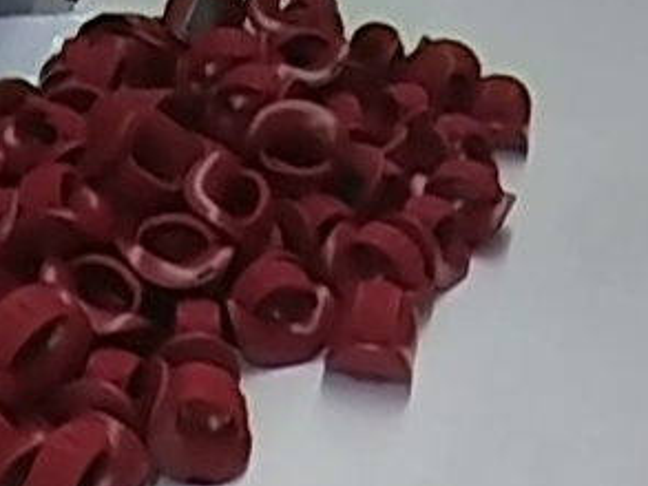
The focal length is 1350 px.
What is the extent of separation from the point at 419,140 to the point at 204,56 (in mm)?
95

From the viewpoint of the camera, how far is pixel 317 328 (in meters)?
0.47

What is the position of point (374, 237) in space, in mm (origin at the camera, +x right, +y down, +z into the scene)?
(18, -2, 486)

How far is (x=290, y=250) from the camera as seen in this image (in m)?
0.49

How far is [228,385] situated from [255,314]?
0.158ft

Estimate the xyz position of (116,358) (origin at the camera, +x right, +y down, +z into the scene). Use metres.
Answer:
(-0.065, 0.036, 0.417)

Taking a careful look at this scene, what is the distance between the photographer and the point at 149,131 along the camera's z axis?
470 millimetres

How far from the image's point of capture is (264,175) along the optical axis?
0.49m

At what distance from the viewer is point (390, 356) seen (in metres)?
0.46

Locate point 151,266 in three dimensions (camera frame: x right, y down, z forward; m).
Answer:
(-0.058, 0.008, 0.448)

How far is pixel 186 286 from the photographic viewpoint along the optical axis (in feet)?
1.47

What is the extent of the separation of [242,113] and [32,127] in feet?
0.29

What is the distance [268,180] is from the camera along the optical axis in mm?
498

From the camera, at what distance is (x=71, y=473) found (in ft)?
1.26

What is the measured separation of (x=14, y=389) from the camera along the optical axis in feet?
1.28

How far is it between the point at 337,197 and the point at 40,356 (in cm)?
14.7
